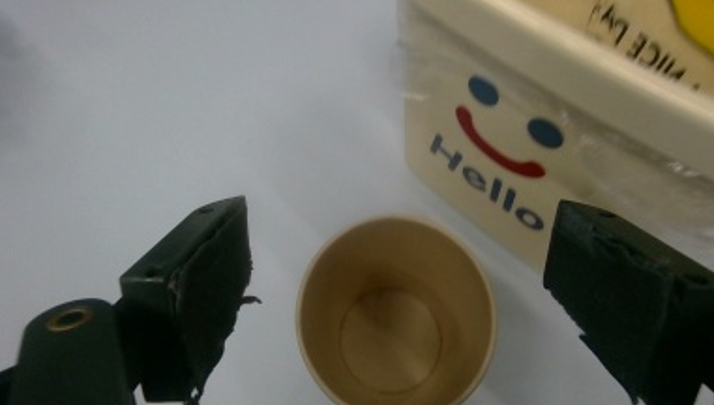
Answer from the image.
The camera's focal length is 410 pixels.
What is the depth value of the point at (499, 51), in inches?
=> approximately 5.1 inches
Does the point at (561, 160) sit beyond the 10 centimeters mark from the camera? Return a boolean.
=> true
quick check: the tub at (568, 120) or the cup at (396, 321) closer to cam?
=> the tub
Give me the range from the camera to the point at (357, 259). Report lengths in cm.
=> approximately 18.4 centimeters
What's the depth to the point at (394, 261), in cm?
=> approximately 19.6 centimeters
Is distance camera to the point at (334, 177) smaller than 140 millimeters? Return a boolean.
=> false
